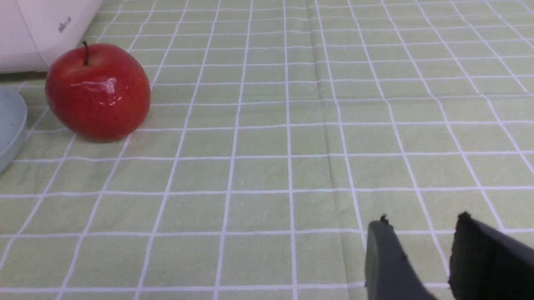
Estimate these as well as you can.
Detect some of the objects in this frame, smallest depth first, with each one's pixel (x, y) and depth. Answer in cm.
red apple: [100, 92]; 29.1 cm
light blue plate: [13, 112]; 35.3 cm
white plastic appliance: [34, 33]; 36.4 cm

